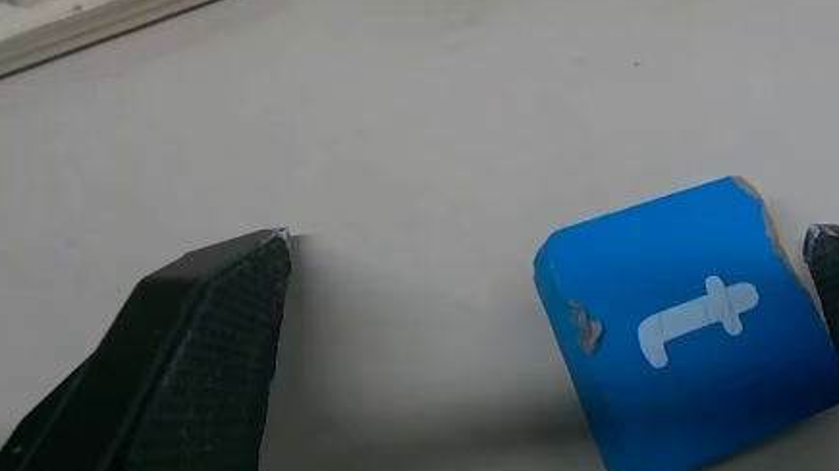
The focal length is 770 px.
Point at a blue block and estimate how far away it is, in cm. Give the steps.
Location: (689, 331)
Opposite edges: (641, 204), (736, 451)
Span in the image = √((736 − 641)² + (451 − 204)²) = 265 px
True span ≈ 3.1 cm
Depth = focal length × true span / span in the image = 770 × 3.1 / 265 = 9.0 cm
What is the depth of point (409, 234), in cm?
10.6
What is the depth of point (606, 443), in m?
0.09
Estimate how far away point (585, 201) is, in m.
0.11
